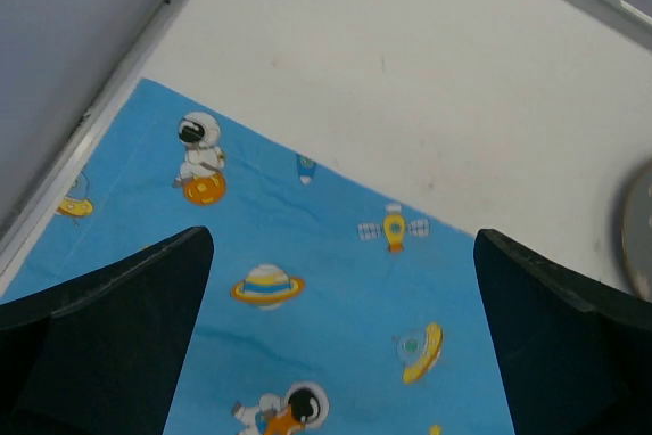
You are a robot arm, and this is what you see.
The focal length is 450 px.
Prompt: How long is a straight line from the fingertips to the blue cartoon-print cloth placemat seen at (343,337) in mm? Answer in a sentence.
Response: Right now, the blue cartoon-print cloth placemat is 257 millimeters from the gripper tips.

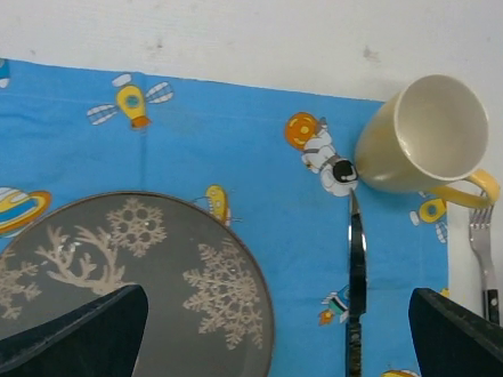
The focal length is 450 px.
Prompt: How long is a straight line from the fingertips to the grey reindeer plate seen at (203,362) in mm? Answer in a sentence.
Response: Right now, the grey reindeer plate is 223 millimeters from the gripper tips.

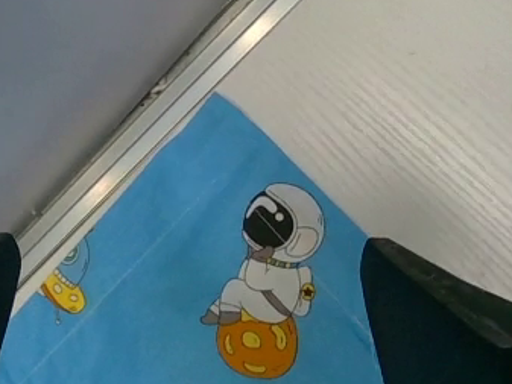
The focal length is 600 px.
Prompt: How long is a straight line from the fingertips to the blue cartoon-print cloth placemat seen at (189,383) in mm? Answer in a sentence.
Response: Right now, the blue cartoon-print cloth placemat is 146 millimeters from the gripper tips.

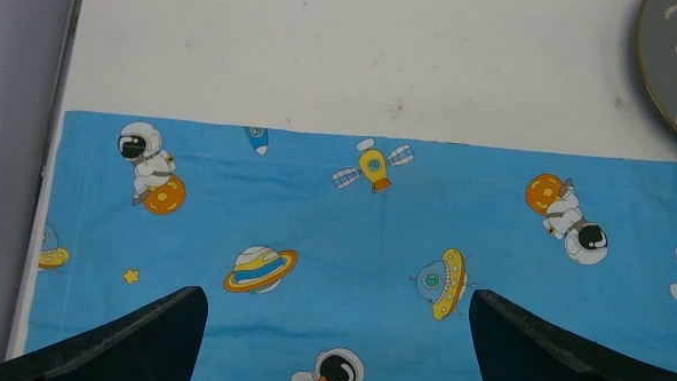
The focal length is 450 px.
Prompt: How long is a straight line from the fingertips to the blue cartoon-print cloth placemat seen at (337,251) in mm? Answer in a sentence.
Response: Right now, the blue cartoon-print cloth placemat is 210 millimeters from the gripper tips.

